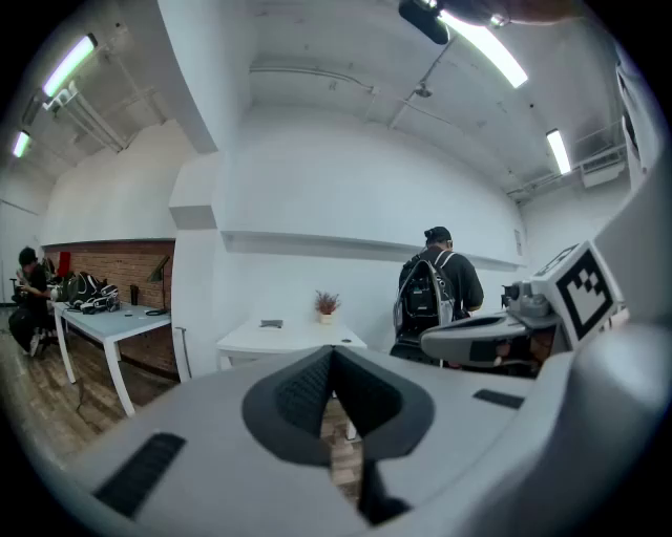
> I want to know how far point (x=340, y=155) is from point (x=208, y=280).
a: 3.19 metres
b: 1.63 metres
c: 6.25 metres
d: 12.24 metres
b
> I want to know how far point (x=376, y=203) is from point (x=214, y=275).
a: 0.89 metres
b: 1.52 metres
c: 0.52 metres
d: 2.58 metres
b
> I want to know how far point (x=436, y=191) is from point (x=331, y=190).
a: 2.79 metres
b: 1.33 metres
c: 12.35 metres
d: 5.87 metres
b
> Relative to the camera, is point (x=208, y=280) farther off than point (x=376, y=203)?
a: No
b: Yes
a
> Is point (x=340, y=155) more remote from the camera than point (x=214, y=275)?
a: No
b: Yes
b
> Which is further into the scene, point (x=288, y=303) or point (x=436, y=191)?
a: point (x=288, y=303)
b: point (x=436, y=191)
b
